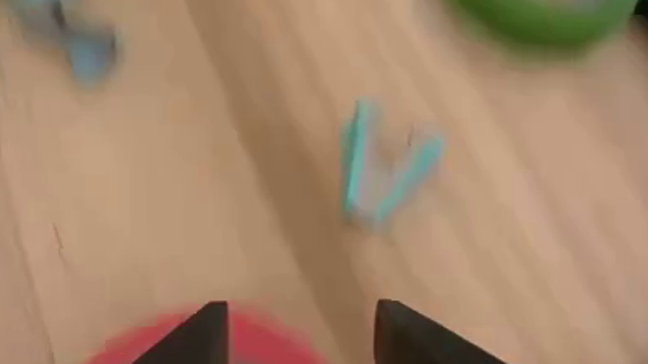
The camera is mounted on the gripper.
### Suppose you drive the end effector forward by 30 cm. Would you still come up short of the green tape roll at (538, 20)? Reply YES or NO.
NO

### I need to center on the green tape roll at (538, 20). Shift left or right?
right

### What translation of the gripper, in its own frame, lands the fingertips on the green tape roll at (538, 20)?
14.8 cm to the right, 6.4 cm up, 22.2 cm forward

